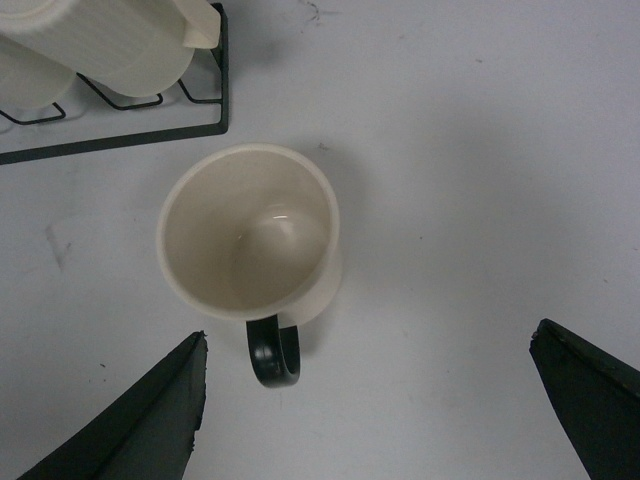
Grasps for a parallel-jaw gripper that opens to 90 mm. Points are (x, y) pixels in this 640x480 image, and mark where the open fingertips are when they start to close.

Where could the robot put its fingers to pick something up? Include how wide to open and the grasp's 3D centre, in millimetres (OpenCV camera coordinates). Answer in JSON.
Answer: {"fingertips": [[183, 319], [232, 285]], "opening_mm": 32, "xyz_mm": [-63, 32, 222]}

